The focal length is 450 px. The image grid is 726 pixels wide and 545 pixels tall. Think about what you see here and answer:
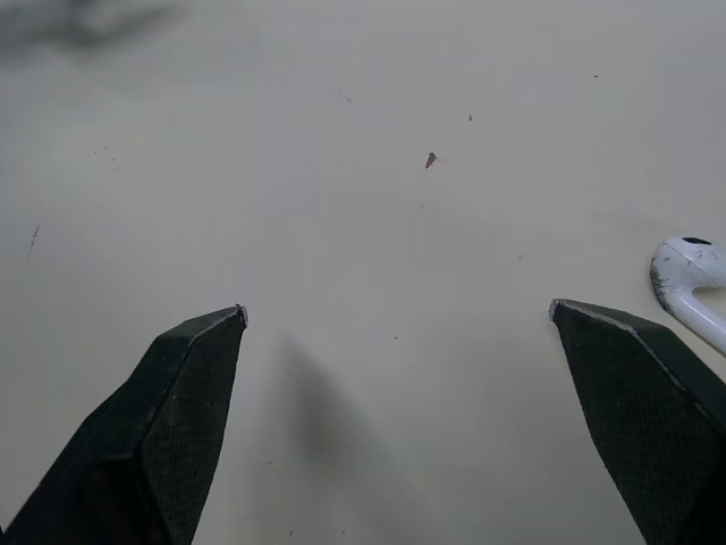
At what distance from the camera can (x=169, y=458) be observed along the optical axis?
0.063 metres

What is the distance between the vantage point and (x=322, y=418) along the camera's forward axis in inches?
4.41

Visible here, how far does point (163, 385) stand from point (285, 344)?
0.192 feet

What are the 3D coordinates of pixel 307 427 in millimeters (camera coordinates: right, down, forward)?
(-14, 38, 111)

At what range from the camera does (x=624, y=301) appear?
11.7cm

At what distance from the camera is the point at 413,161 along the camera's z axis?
6.08 inches

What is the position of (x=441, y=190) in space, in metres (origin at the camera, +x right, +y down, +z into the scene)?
(0.025, -0.028, 0.146)

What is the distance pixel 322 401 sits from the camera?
0.374 ft

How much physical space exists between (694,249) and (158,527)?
0.135 metres

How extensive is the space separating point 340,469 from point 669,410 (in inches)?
2.77

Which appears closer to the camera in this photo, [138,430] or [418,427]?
[138,430]

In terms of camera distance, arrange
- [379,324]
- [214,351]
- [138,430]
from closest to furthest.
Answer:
1. [138,430]
2. [214,351]
3. [379,324]

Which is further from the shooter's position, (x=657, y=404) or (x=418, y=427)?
(x=418, y=427)

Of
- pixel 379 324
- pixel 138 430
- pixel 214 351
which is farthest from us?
pixel 379 324

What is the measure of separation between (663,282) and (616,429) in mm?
58

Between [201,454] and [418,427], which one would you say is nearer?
[201,454]

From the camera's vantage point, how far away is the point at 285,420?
112 millimetres

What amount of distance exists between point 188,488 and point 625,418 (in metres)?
0.072

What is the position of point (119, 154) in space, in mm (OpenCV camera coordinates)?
(-100, -49, 179)

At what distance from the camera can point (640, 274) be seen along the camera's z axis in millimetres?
120

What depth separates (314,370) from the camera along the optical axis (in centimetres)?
11.8

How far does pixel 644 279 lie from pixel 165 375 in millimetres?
119

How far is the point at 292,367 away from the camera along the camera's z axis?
11.9 centimetres
